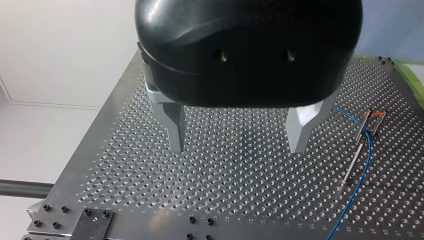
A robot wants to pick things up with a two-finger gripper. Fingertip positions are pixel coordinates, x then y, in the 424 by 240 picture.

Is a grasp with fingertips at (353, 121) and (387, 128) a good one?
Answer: Yes

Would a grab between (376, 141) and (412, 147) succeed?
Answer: No

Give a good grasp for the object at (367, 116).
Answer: [[356, 120], [386, 130]]

